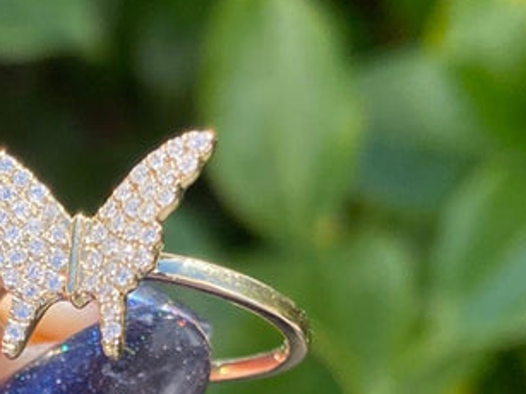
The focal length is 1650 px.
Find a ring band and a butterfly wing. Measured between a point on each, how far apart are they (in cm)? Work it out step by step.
Ring band: at (206, 285), depth ≈ 9.5 cm
Butterfly wing: at (136, 228), depth ≈ 9.4 cm
Difference across the image ≈ 0.5 cm
Depth difference = 9.5 - 9.4 = 0.1 cm
Total distance = √(difference across the image² + depth difference²) = √(0.5² + 0.1²) = 0.5 cm
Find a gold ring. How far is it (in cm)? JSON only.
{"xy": [108, 254], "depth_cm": 9.4}
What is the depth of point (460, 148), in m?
0.14
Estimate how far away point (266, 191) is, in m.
0.14
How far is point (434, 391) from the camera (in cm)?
13.1
